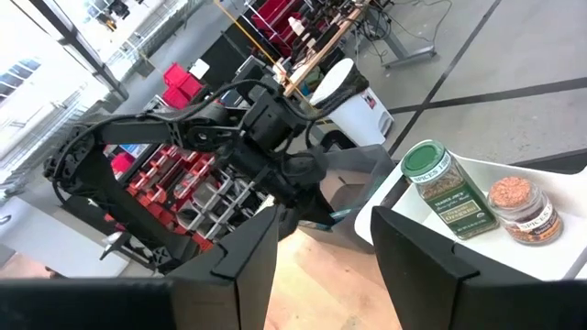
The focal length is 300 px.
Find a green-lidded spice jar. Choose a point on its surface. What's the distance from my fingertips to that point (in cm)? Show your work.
Where the fingertips would meet: at (323, 217), depth ≈ 10.9 cm
Green-lidded spice jar: at (449, 192), depth ≈ 27.6 cm
Ahead = object depth − fingertip depth = 27.6 − 10.9 = 16.7 cm
Right of the fingertips ≈ 13.4 cm
Down from the fingertips ≈ 0.5 cm
Distance = √(ahead² + right² + down²) = √(16.7² + 13.4² + 0.5²) = 21.4 cm
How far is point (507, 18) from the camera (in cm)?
213.8
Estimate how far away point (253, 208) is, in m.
2.324
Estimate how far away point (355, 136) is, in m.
2.249
